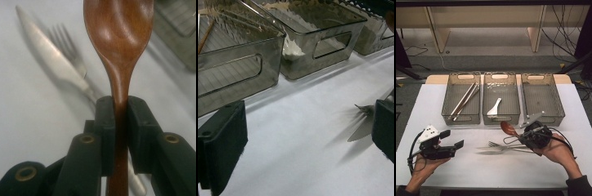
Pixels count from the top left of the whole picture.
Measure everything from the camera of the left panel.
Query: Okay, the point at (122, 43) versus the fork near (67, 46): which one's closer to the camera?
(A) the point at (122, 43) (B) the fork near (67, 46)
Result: A
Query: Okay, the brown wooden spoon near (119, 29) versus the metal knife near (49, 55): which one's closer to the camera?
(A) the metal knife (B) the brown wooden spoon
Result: B
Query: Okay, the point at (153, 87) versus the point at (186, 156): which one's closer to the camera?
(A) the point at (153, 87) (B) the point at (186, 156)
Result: B
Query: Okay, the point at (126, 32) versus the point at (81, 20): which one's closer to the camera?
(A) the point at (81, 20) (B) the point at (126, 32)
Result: B
